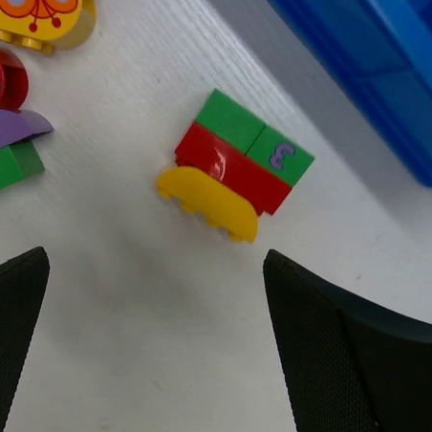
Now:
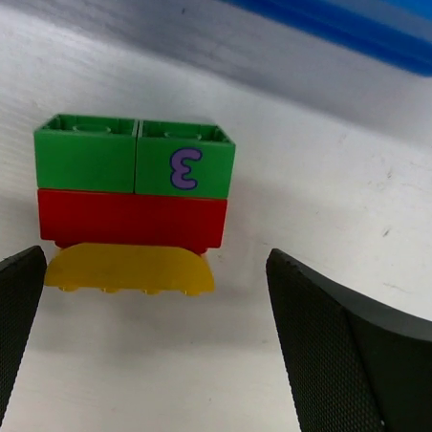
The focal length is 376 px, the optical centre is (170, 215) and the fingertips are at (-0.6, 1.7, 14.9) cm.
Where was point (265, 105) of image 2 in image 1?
[329, 154]
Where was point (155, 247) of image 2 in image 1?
[235, 194]
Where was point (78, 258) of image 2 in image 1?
[184, 177]
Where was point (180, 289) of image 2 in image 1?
[231, 231]
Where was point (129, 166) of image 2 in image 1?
[253, 137]
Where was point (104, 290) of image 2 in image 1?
[185, 207]
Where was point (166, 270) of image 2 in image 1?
[232, 213]
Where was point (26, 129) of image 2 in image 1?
[184, 91]
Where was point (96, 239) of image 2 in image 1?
[206, 169]
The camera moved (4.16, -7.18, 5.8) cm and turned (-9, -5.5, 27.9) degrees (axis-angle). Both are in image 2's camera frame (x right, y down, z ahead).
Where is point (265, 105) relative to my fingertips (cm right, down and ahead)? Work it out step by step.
In image 1: (329, 154)
Lens distortion: small
With the camera's turn undone = (329, 154) rotated by (9, 5.5, -27.9) degrees = (315, 5)
Parallax in y = 5 - 105 = -100 px
Pixels from centre = 5 - 215 = -210 px
Depth = (focal length * move down - pixels from centre * move ahead) / parallax = (376 * (-7.18) - (-210) * 5.8) / (-100) = (-2699.68 - (-1218)) / (-100) = -1481.68 / (-100) = 14.8 cm
Right of the camera = (x - centre x) * depth / focal length = (265 - 170) * 14.8 / 376 = 3.7 cm
Down from the camera = (y - centre y) * depth / focal length = (105 - 215) * 14.8 / 376 = -4.3 cm
Offset = (right, down, depth) - fingertips = (3.7, -4.3, 14.8) - (-0.6, 1.7, 14.9) = (4.3, -6.0, -0.1) cm
Between the fingers? no
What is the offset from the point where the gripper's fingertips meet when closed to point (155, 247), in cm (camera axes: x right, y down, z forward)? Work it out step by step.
In image 1: (235, 194)
Lens distortion: small
With the camera's turn undone = (235, 194) rotated by (9, 5.5, -27.9) degrees = (241, 96)
Parallax in y = 96 - 247 = -151 px
Pixels from centre = 96 - 215 = -119 px
Depth = (focal length * move down - pixels from centre * move ahead) / parallax = (376 * (-7.18) - (-119) * 5.8) / (-151) = (-2699.68 - (-690.2)) / (-151) = -2009.48 / (-151) = 13.3 cm
Right of the camera = (x - centre x) * depth / focal length = (155 - 170) * 13.3 / 376 = -0.5 cm
Down from the camera = (y - centre y) * depth / focal length = (247 - 215) * 13.3 / 376 = 1.1 cm
Offset = (right, down, depth) - fingertips = (-0.5, 1.1, 13.3) - (-0.6, 1.7, 14.9) = (0.1, -0.6, -1.6) cm
Between the fingers? maybe
